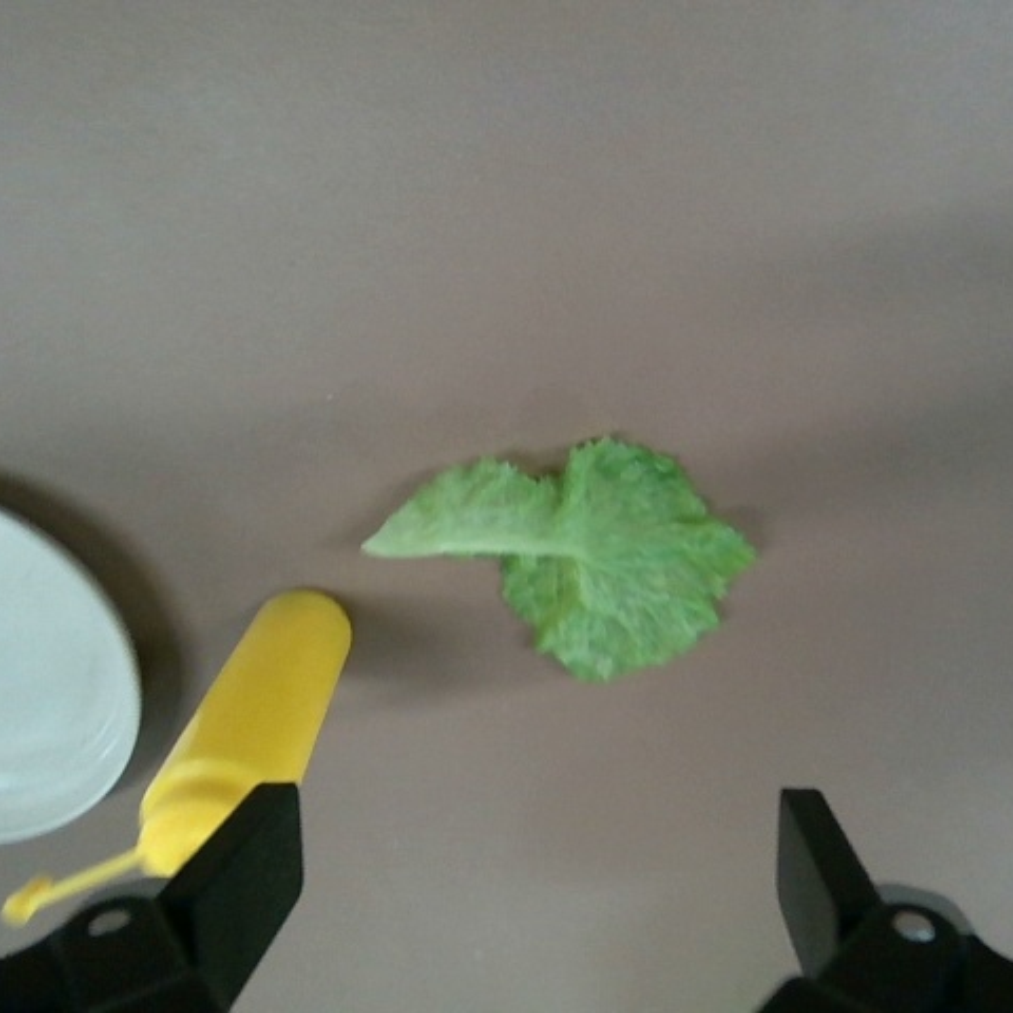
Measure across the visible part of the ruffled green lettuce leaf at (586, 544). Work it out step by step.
Physical span ≈ 14.8 cm
Endpoints: (453, 466), (718, 622)
Span in the image = √((718 - 453)² + (622 - 466)²) = 308 px
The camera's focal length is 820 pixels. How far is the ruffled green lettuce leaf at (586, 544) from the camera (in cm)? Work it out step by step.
Depth = focal length · physical span / span in the image = 820 · 14.8 / 308 = 39.4 cm
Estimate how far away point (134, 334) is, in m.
0.350
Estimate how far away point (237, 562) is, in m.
0.391
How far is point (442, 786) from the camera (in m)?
0.445
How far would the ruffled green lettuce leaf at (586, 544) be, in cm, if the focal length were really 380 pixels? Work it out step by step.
Depth = focal length · physical span / span in the image = 380 · 14.8 / 308 = 18.3 cm
